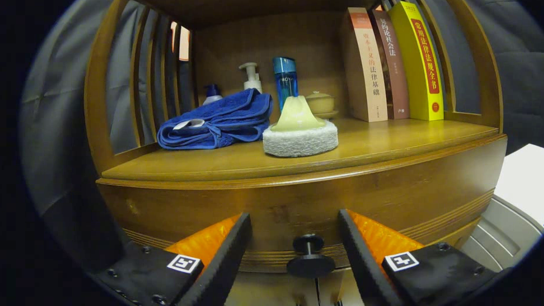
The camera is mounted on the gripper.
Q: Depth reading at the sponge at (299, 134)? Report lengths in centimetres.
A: 17.3 centimetres
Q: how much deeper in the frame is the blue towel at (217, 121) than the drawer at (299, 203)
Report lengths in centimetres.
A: 12.4 centimetres
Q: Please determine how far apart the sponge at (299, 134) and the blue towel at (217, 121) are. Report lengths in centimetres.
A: 15.1 centimetres
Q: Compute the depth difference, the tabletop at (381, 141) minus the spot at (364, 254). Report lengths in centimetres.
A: 9.8 centimetres
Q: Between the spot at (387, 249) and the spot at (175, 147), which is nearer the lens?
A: the spot at (387, 249)
